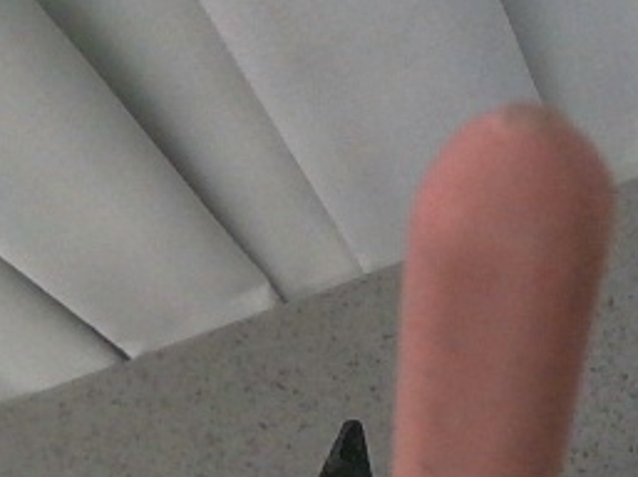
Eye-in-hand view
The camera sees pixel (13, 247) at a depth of 384 millimeters.
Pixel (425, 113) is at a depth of 370 millimeters.
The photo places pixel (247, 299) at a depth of 455 millimeters.
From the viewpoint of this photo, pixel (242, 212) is 428 millimeters away.
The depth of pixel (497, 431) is 52 millimeters.
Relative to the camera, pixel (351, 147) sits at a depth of 376 millimeters.
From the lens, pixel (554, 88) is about 408 millimeters away.
